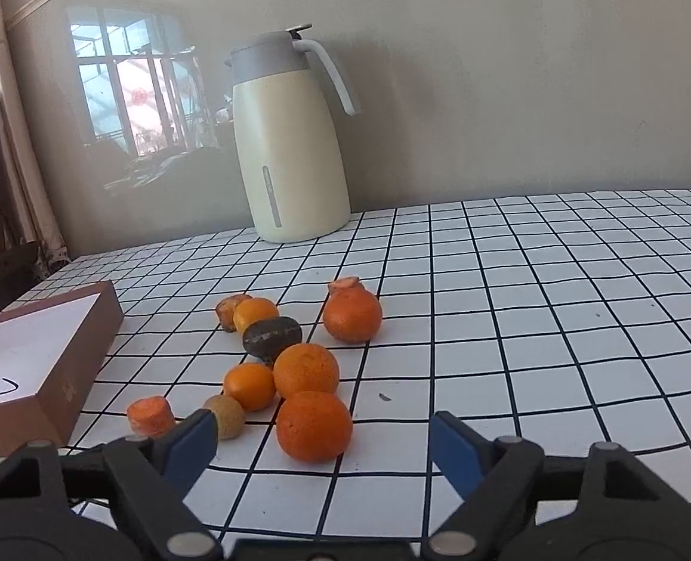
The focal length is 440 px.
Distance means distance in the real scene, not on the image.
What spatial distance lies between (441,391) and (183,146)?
23.90 inches

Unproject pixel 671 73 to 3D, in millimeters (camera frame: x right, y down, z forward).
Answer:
(497, -324, 486)

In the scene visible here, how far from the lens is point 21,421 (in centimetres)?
23.6

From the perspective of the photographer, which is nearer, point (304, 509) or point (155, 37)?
point (304, 509)

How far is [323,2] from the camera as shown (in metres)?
0.554

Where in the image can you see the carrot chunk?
(150, 415)

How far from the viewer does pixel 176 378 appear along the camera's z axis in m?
0.317

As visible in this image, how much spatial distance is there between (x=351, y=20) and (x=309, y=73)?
133 millimetres

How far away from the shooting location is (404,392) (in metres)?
0.260

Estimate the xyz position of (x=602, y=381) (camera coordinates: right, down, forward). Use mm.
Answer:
(154, 57, 229)

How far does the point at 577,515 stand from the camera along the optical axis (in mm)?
57

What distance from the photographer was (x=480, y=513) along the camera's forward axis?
0.062 m

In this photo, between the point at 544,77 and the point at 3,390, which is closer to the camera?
the point at 3,390

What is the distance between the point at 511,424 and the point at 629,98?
0.570 meters

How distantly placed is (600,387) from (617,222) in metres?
0.315

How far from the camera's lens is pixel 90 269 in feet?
2.187

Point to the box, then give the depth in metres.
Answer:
(60, 385), 0.268 metres

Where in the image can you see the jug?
(293, 146)

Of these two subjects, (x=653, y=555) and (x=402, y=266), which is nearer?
(x=653, y=555)

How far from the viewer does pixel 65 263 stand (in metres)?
0.790
